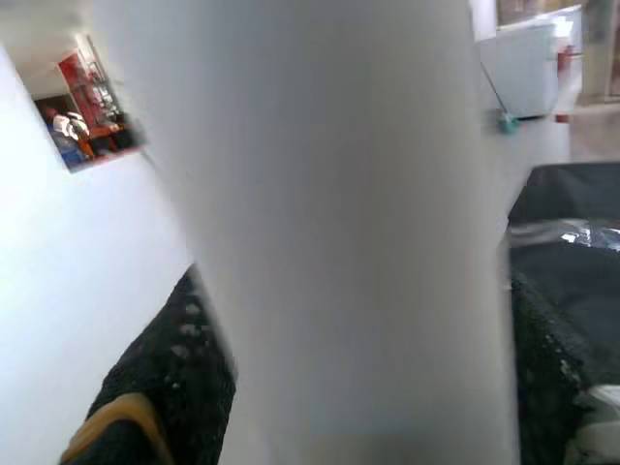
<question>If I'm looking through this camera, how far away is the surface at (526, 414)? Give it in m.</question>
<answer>Looks like 0.063 m.</answer>
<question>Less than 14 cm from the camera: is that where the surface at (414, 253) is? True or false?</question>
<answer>true</answer>
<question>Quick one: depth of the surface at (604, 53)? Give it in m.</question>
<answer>Looks like 0.812 m.</answer>
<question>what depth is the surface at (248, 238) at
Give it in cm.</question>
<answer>Depth: 6.0 cm.</answer>
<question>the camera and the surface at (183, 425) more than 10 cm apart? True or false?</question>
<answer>false</answer>
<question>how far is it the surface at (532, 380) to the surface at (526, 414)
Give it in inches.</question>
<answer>Around 0.2 in.</answer>
